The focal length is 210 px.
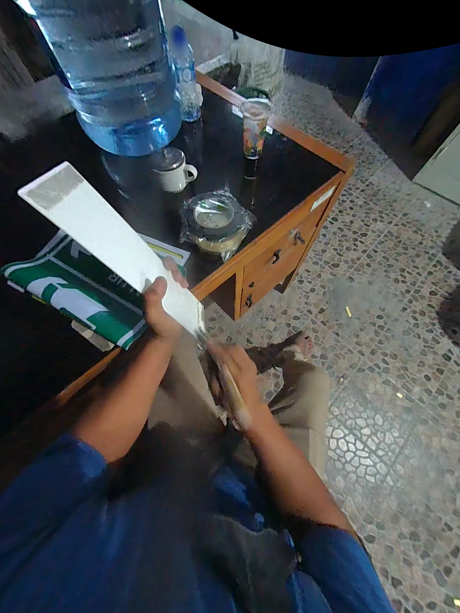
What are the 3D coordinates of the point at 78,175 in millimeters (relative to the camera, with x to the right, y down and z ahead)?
(-185, -161, 261)

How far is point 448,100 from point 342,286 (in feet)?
5.015

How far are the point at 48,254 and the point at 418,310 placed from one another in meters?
1.673

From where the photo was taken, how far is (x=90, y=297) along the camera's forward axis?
411 millimetres

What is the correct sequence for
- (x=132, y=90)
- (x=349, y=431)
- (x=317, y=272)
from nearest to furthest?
(x=132, y=90)
(x=349, y=431)
(x=317, y=272)

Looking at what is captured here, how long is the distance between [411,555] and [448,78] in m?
2.680

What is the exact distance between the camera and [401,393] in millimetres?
1068

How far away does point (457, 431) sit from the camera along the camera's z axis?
3.380 ft

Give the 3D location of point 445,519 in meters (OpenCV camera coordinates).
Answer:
(0.912, 0.903, 0.903)

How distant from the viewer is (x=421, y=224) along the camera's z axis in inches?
58.20

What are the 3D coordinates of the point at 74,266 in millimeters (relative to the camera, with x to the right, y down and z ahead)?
(-333, -86, 455)

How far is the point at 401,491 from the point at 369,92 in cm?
279.2

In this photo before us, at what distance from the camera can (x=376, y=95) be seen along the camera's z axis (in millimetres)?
1785

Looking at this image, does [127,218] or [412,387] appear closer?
[127,218]

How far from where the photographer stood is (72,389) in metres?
0.365

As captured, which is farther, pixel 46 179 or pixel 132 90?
pixel 132 90

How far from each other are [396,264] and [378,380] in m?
0.763

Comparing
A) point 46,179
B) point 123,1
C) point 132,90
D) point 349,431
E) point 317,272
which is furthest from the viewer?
point 317,272

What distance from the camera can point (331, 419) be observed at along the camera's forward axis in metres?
1.017

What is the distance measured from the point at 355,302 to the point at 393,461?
2.532 feet

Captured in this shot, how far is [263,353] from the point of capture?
3.703ft

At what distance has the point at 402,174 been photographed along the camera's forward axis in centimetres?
166.8
